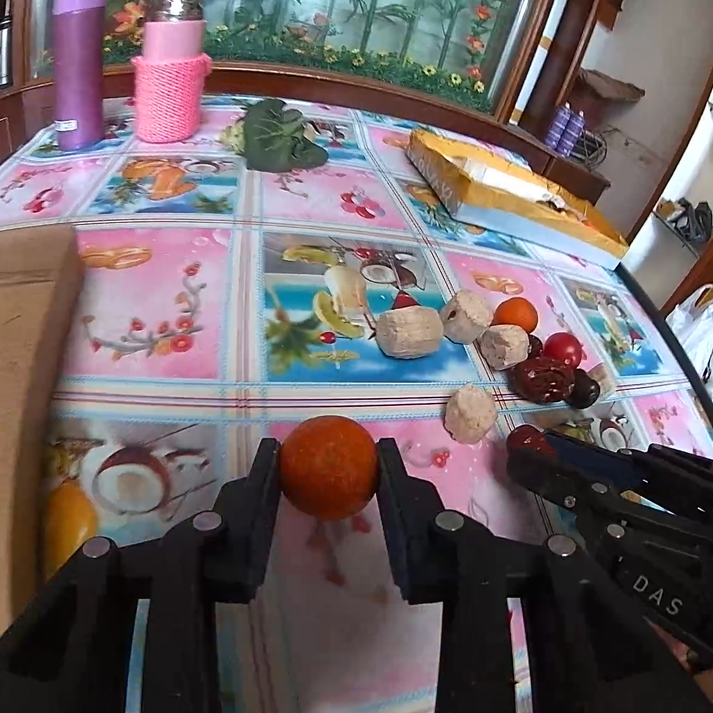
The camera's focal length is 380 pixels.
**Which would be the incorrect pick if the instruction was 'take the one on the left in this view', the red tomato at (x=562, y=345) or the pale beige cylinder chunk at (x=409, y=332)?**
The red tomato

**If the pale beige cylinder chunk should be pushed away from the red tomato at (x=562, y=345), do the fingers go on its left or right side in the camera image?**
Right

